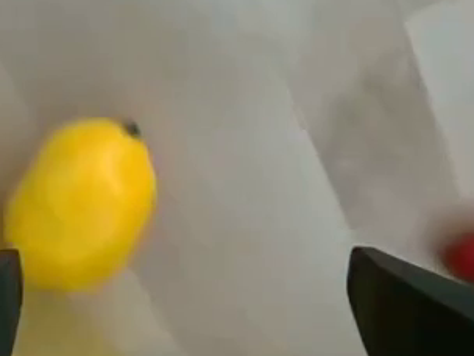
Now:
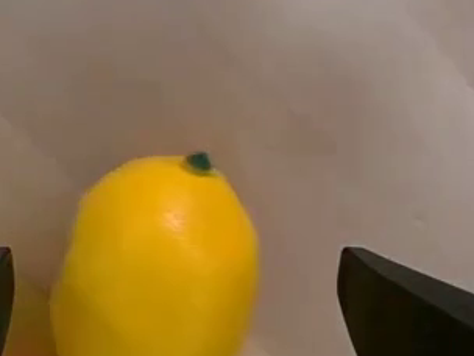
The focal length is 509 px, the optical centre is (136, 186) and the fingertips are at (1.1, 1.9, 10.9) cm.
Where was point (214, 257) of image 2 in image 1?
[130, 191]
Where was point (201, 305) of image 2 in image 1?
[114, 219]
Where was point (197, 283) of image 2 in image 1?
[116, 205]
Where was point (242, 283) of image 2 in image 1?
[142, 213]
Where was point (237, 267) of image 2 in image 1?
[143, 202]
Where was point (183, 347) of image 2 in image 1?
[98, 233]
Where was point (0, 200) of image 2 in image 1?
out of view
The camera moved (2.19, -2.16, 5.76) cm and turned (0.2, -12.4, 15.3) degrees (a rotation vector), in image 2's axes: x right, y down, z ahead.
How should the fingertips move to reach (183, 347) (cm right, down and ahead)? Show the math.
In image 1: (98, 233)
Lens distortion: small
Without the rotation = (98, 233) rotated by (-0.2, 12.4, -15.3) degrees = (222, 229)
Parallax in y = 229 - 347 = -118 px
Pixels from centre = 229 - 186 = 43 px
Depth = (focal length * move down - pixels from centre * move ahead) / parallax = (509 * (-2.16) - 43 * 5.76) / (-118) = (-1099.44 - 247.68) / (-118) = -1347.12 / (-118) = 11.4 cm
Right of the camera = (x - centre x) * depth / focal length = (183 - 136) * 11.4 / 509 = 1.1 cm
Down from the camera = (y - centre y) * depth / focal length = (347 - 186) * 11.4 / 509 = 3.6 cm
From the fingertips = (right, down, depth) - fingertips = (1.1, 3.6, 11.4) - (1.1, 1.9, 10.9) = (0.0, 1.7, 0.5) cm
Between the fingers? no
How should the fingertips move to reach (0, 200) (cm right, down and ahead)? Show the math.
In image 1: out of view, so can't triangulate
Depth by eye ~ 15.9 cm
Right of the camera = (x - centre x) * depth / focal length = (0 - 136) * 15.9 / 509 = -4.2 cm
Down from the camera = (y - centre y) * depth / focal length = (200 - 186) * 15.9 / 509 = 0.4 cm
From the fingertips = (right, down, depth) - fingertips = (-4.2, 0.4, 15.9) - (1.1, 1.9, 10.9) = (-5.3, -1.5, 5.0) cm
Between the fingers? no
